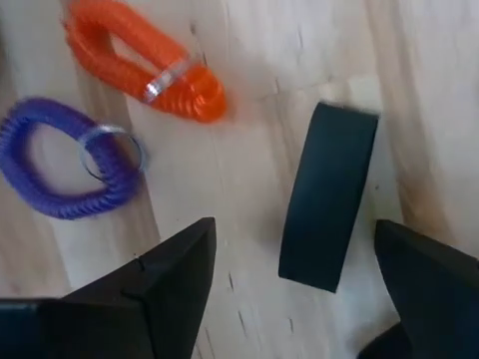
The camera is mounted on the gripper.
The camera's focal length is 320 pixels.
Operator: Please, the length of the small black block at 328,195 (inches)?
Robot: approx. 2.2 inches
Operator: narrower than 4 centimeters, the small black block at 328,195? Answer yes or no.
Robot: yes
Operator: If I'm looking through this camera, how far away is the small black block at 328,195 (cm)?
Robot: approx. 10.0 centimeters
